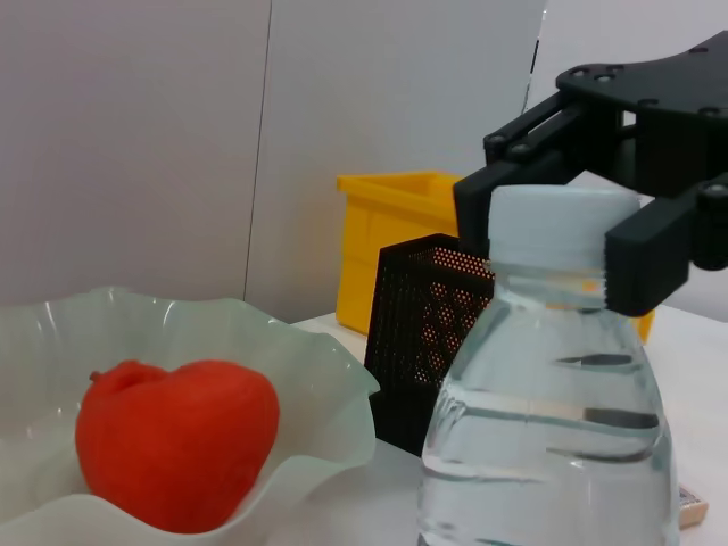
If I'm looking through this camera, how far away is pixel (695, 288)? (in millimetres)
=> 759 millimetres from the camera.
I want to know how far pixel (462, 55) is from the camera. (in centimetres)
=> The camera is 69.2 centimetres from pixel (462, 55).
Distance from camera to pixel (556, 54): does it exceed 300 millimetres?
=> Yes
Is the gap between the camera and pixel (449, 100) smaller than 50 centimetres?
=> No
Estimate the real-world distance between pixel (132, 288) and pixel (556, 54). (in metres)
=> That's roughly 0.551 metres.
